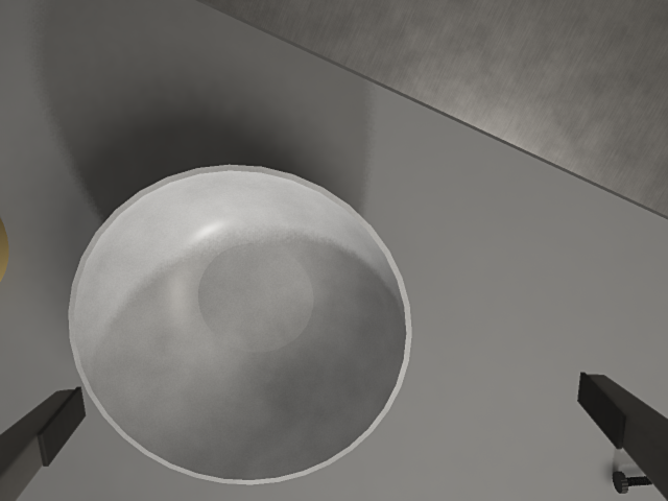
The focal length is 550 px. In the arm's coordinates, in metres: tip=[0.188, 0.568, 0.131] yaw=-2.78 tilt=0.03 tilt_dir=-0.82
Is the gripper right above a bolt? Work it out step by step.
Bolt: pixel (627, 481)
Going straight down, the gripper lands at: (331, 217)
Gap right in the picture ≈ 0.204 m
Gap up in the picture ≈ -0.197 m
Picture right, in the arm's axes = (cos(yaw), sin(yaw)) = (cos(-2.78), sin(-2.78)) = (-0.935, -0.354)
Picture up, in the arm's axes = (-sin(yaw), cos(yaw)) = (0.354, -0.935)
Move = gap right · picture right + gap up · picture up = 0.204 · (-0.935, -0.354) + (-0.197) · (0.354, -0.935) = (-0.260, 0.112) m
Goal = tip + move = (0.188, 0.568) + (-0.260, 0.112) = (-0.072, 0.680) m
Length of the move = √((-0.260)² + 0.112²) = 0.283 m
Lined up (within 0.02 m)? 0.283 ≥ 0.02, so no
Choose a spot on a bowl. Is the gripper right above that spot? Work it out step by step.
Bowl: pixel (240, 325)
Going straight down, the gripper lands at: (331, 217)
Gap right in the picture ≈ -0.060 m
Gap up in the picture ≈ -0.076 m
Picture right, in the arm's axes = (cos(yaw), sin(yaw)) = (cos(-2.78), sin(-2.78)) = (-0.935, -0.354)
Picture up, in the arm's axes = (-sin(yaw), cos(yaw)) = (0.354, -0.935)
Move = gap right · picture right + gap up · picture up = -0.060 · (-0.935, -0.354) + (-0.076) · (0.354, -0.935) = (0.029, 0.092) m
Goal = tip + move = (0.188, 0.568) + (0.029, 0.092) = (0.217, 0.660) m
Length of the move = √(0.029² + 0.092²) = 0.096 m
Lined up (within 0.02 m)? 0.096 ≥ 0.02, so no
